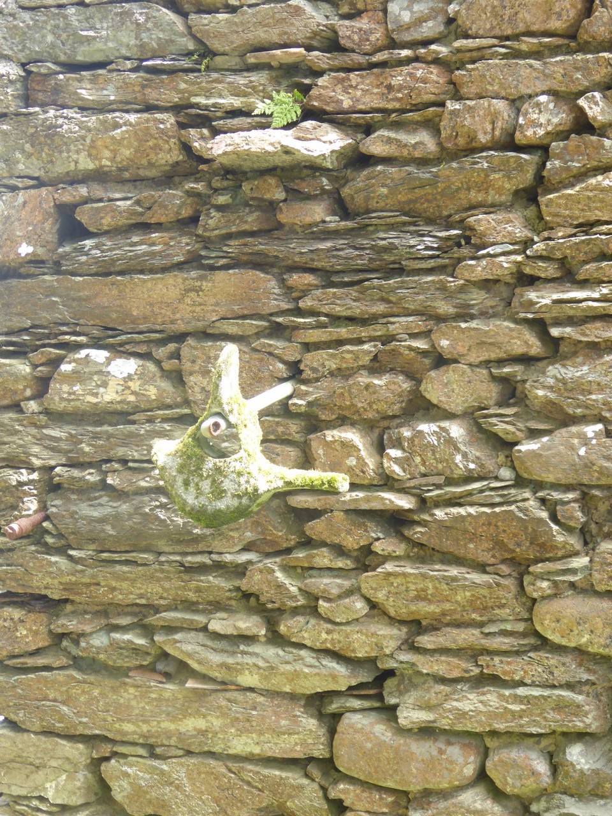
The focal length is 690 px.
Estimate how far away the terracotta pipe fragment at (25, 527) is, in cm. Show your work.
Edge pixels: (5, 535), (47, 515)
Actual size ≈ 27.9 cm
Apparent size = sqrt((47 - 5)^2 + (535 - 515)^2) = 47 px
Depth = focal length * actual size / apparent size = 690 * 27.9 / 47 = 409.6 cm
